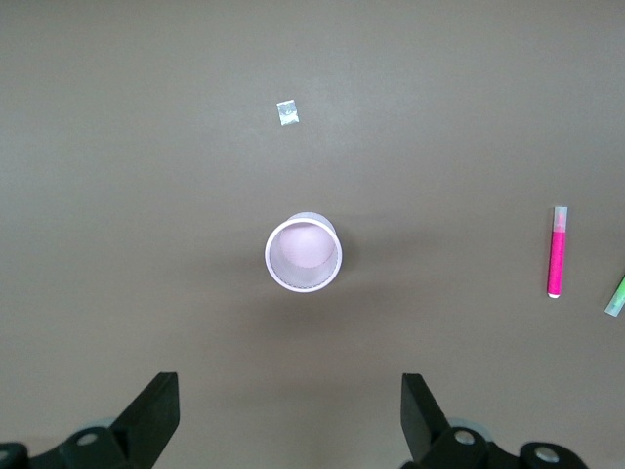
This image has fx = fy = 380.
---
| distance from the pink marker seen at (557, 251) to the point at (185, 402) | 0.596 metres |
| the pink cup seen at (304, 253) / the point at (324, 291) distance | 0.069 metres |
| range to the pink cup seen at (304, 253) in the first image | 0.524 metres |
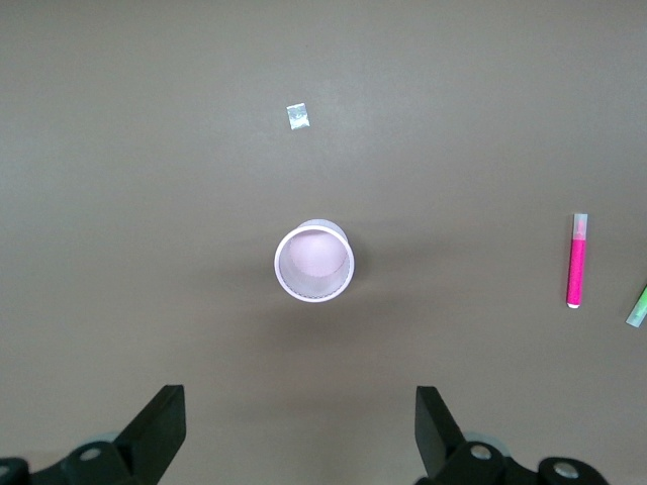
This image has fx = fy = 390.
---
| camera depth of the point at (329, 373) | 0.572 metres |
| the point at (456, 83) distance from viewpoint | 0.496 metres |
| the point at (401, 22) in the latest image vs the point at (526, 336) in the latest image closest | the point at (401, 22) in the latest image |
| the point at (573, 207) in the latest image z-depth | 0.523 metres |
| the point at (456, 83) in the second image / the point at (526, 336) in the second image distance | 0.363 metres |
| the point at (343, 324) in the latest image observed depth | 0.558 metres |
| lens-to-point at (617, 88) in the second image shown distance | 0.495 metres |
